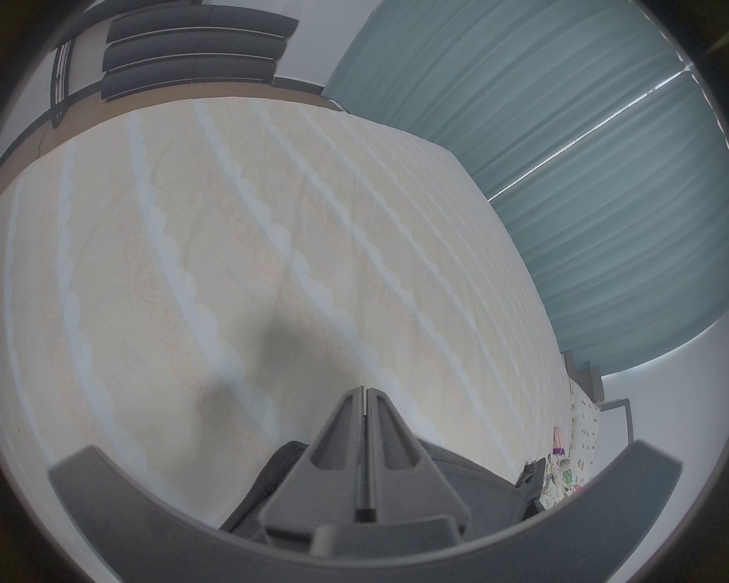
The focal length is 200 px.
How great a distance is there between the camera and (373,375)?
0.143 meters

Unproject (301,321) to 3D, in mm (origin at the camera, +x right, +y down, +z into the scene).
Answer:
(-42, 20, 130)

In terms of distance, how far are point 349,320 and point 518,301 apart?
1.782ft

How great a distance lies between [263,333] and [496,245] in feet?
2.147

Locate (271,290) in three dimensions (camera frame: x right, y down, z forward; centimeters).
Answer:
(-6.3, -0.1, 12.6)

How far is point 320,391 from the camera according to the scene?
0.385 feet

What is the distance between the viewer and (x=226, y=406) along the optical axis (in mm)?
85

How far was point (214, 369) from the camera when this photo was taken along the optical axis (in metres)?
0.089

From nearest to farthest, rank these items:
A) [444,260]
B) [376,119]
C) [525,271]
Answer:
[444,260]
[525,271]
[376,119]

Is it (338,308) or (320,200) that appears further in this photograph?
(320,200)

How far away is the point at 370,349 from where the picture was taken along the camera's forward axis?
0.150 meters

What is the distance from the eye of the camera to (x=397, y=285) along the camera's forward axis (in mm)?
196

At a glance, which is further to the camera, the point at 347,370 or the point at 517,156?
the point at 517,156

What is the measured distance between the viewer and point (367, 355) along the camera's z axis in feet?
0.481

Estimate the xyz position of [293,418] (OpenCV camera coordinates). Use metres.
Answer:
(-0.042, 0.076, 0.102)

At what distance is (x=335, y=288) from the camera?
0.509 ft

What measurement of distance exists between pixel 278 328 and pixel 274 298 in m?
0.020

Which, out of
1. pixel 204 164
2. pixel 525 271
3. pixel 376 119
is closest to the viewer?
pixel 204 164

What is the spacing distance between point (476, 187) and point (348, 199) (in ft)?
2.874

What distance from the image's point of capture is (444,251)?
285 millimetres

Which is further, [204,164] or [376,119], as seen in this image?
[376,119]

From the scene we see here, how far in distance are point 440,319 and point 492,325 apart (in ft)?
0.513

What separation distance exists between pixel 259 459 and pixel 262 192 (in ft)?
0.647
